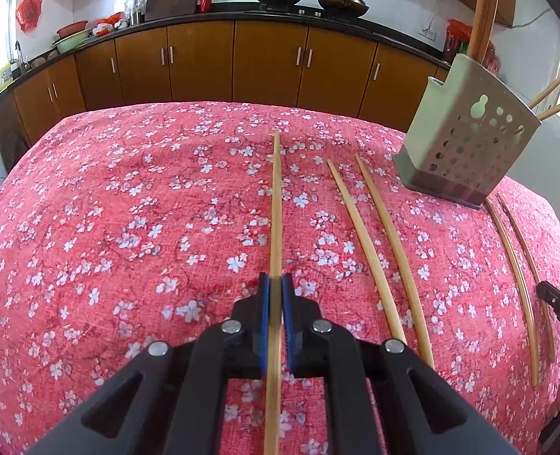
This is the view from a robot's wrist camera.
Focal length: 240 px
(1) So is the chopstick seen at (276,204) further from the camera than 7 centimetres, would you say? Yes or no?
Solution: yes
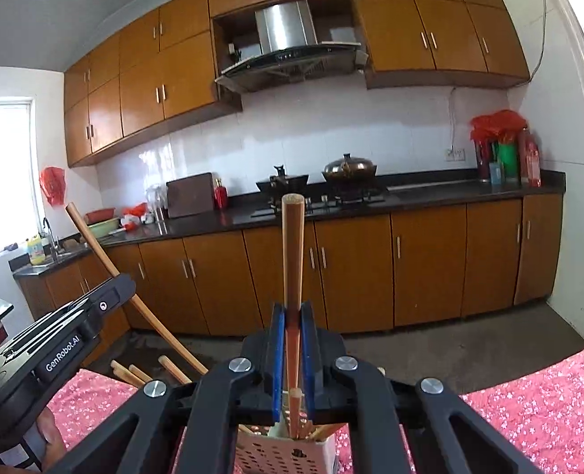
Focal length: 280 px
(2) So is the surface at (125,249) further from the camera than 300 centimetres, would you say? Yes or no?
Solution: no
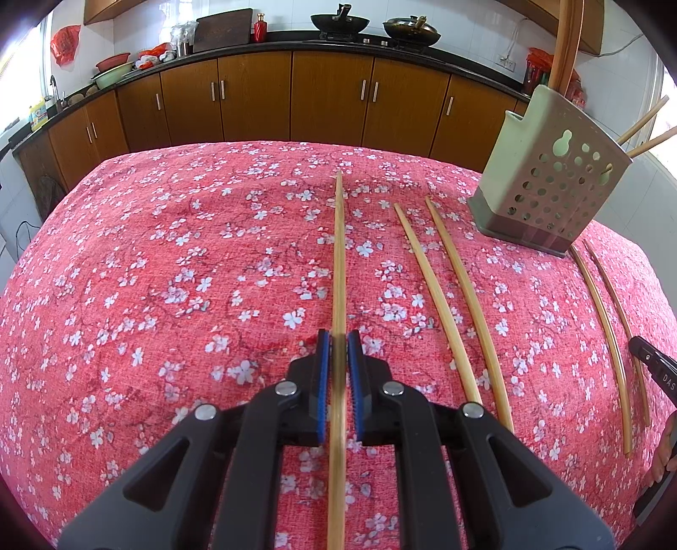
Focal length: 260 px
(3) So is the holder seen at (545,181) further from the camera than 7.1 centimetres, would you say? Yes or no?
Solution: yes
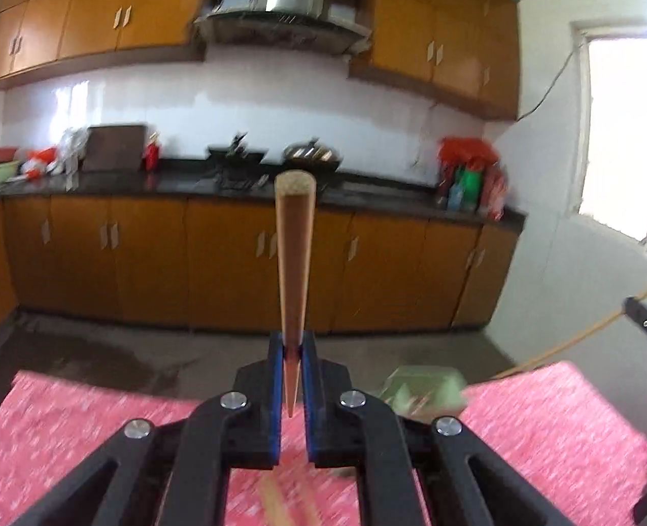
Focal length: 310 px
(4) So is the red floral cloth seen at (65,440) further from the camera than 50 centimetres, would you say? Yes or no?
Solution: no
